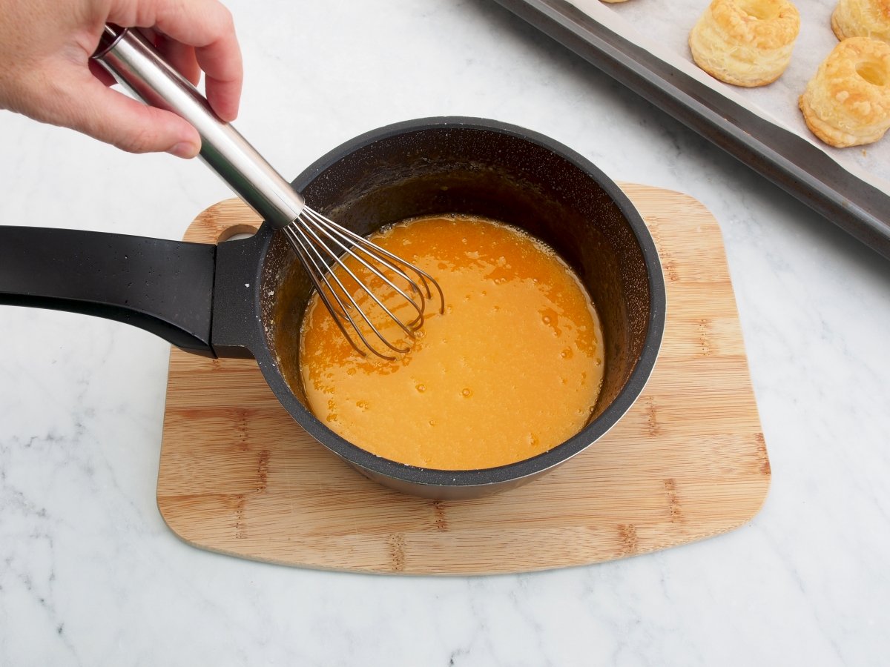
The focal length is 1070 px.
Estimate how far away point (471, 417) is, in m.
0.47
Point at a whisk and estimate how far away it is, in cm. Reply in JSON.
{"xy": [288, 210], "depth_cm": 42.7}
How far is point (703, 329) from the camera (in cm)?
52.1
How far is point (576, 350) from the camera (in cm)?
49.6
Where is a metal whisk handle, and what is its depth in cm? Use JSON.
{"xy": [206, 123], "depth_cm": 39.7}
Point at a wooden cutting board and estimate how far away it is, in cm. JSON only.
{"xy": [504, 531], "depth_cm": 47.8}
